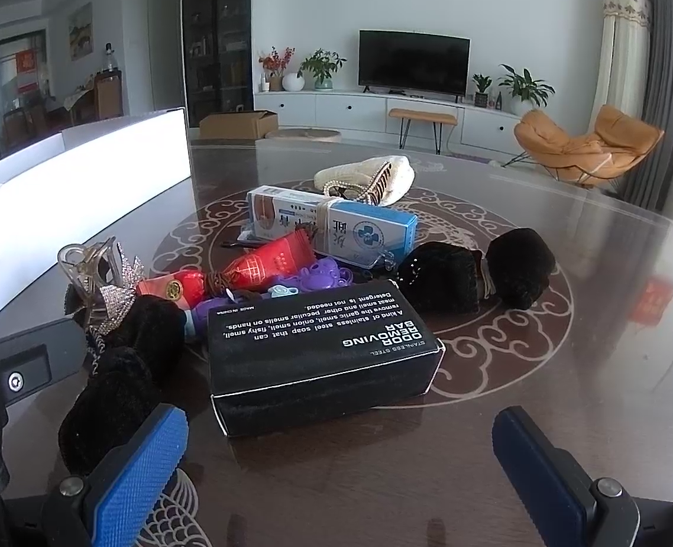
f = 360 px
(1) closer to camera: the dark glossy patterned bench at x=598, y=357 or the surface at x=586, y=104?
Solution: the dark glossy patterned bench at x=598, y=357
(2) How far into the scene is the surface at x=132, y=59, counting from the camera? Give it in cm.
Solution: about 335.1 centimeters
(3) I'm checking: the surface at x=585, y=151 further than 200 centimeters from the camera?
Solution: no
